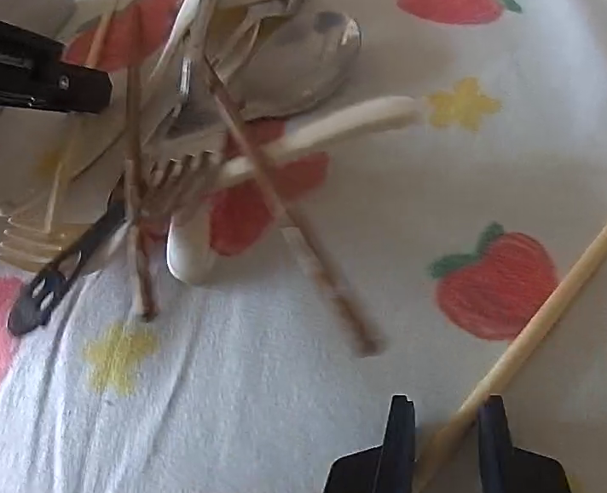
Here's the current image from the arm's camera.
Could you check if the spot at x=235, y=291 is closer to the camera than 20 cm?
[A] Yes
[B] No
A
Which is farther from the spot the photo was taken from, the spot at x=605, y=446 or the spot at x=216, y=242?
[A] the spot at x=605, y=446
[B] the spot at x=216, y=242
B
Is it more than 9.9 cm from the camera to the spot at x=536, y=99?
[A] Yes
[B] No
A
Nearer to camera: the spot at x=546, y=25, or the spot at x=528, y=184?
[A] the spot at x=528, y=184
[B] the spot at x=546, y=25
A
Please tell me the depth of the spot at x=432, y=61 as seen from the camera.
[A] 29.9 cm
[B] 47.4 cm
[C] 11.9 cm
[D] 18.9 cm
D
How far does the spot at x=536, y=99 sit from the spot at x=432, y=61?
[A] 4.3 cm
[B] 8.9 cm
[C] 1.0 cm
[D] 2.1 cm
A
